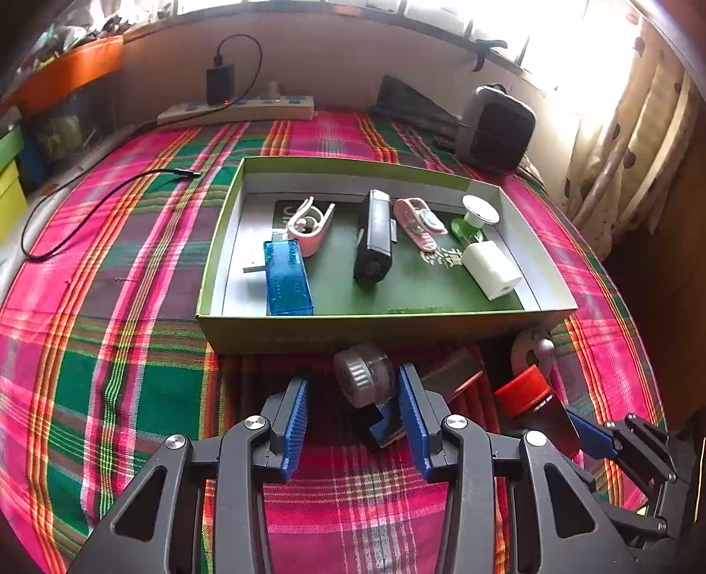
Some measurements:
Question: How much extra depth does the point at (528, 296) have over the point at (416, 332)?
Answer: 3 in

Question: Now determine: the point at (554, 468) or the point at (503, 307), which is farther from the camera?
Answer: The point at (503, 307)

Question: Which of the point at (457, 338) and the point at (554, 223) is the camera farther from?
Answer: The point at (554, 223)

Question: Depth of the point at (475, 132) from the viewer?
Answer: 12 in

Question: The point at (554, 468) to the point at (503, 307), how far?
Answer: 6 in

